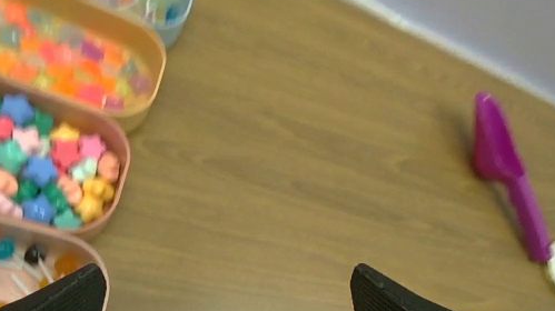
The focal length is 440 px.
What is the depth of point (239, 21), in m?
0.491
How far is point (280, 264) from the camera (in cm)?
40.5
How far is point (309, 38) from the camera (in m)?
0.530
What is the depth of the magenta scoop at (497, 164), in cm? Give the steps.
Physical span ≈ 21.8 cm
Edges: (475, 103), (534, 261)
Apparent span = √((534 - 475)² + (261 - 103)²) = 169 px
Distance from the camera = focal length × physical span / apparent span = 440 × 21.8 / 169 = 56.8 cm
